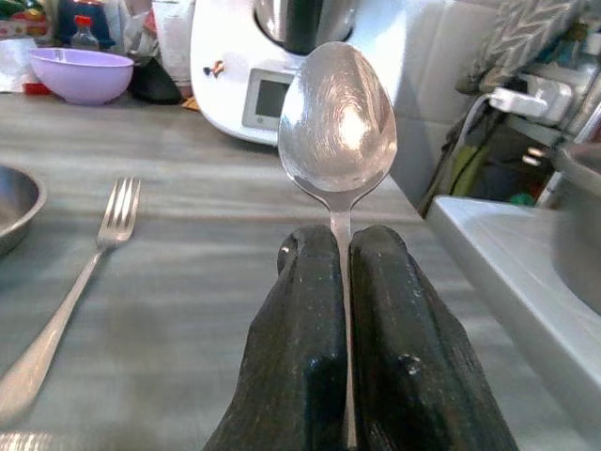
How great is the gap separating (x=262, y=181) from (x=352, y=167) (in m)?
0.299

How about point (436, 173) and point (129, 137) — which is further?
point (436, 173)

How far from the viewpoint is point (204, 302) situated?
235 mm

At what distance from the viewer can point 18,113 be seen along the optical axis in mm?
492

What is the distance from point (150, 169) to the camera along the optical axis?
39.9cm

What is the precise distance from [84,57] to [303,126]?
641 mm

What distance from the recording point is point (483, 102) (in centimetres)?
63.0

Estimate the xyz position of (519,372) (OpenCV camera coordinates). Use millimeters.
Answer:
(132, 90, 224)

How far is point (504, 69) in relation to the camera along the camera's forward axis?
1.943 ft

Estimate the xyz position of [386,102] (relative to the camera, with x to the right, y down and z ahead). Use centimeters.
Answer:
(3.0, -4.1, 13.1)

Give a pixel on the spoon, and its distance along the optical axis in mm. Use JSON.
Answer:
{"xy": [336, 119], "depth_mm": 127}

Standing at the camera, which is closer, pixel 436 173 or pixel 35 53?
pixel 35 53

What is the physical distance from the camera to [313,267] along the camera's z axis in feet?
0.241

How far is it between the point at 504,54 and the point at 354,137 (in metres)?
0.609

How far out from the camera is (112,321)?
209 millimetres

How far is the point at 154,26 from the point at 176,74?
84 millimetres

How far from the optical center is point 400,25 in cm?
54.1

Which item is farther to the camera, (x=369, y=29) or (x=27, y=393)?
(x=369, y=29)
